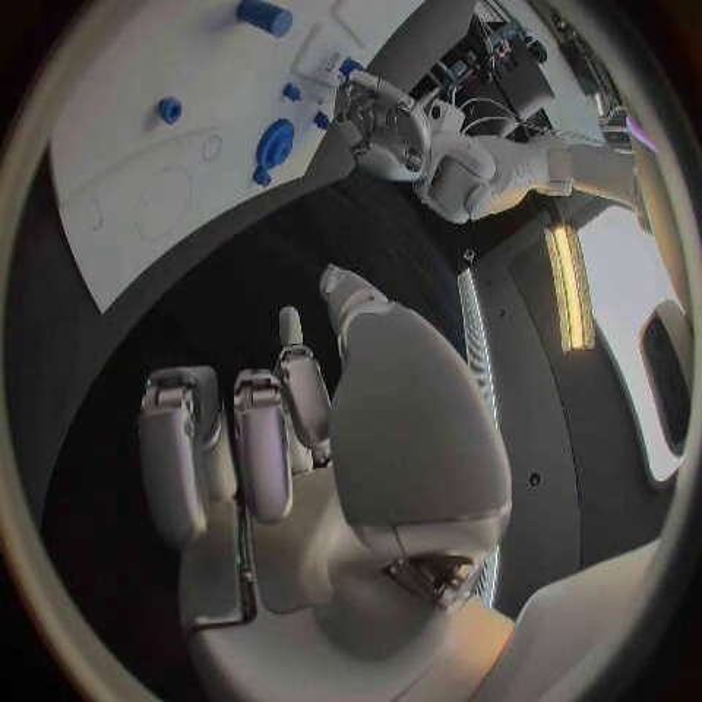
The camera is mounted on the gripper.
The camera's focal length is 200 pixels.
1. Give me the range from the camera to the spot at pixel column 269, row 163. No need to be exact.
It's about 20 cm away.
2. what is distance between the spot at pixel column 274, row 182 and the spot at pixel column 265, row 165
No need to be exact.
That's roughly 9 cm.
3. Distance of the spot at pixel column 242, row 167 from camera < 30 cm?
Yes
